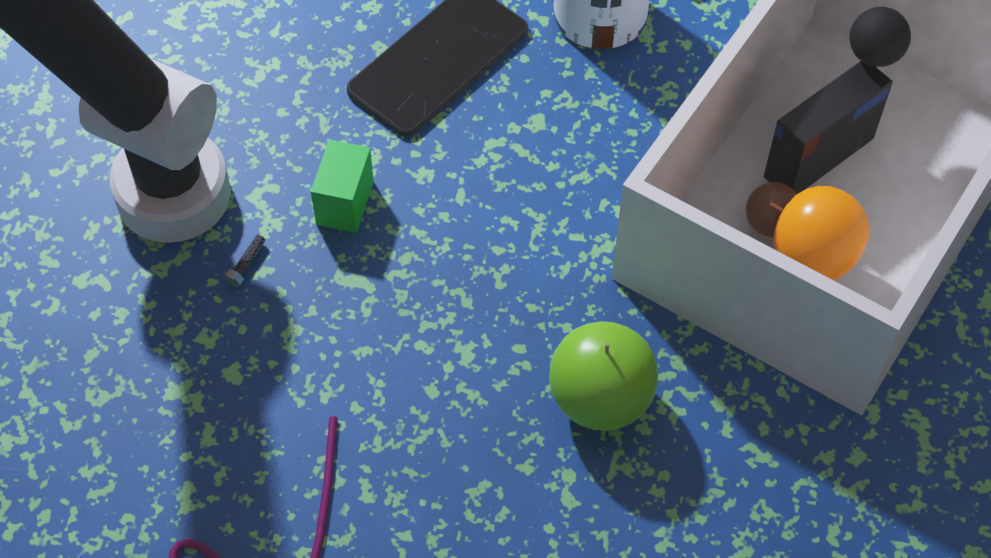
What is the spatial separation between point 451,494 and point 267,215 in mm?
261

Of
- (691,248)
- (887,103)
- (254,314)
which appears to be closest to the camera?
(691,248)

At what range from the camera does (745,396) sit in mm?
1148

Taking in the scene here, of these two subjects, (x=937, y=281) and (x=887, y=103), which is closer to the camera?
(x=937, y=281)

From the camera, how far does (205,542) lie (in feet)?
3.582

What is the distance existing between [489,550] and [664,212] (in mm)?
249

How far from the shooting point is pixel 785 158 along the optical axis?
1.198 meters

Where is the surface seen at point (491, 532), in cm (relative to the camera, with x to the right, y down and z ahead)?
(-0.3, 16.6, 109.6)

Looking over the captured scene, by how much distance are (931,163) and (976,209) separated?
0.394ft

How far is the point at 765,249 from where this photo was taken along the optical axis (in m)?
1.068

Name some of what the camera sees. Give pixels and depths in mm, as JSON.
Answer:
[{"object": "box", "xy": [827, 127], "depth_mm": 1174}, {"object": "block", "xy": [342, 185], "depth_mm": 1184}]

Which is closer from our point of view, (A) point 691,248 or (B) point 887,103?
(A) point 691,248

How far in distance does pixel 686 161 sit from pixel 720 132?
63mm

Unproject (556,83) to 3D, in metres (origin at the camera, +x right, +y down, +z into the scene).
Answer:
(0.047, -0.151, 1.286)

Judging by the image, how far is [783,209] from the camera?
3.811 ft

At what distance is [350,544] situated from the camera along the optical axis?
109.1 cm

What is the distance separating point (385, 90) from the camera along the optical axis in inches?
50.09

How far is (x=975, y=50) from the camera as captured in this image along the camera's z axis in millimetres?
1240
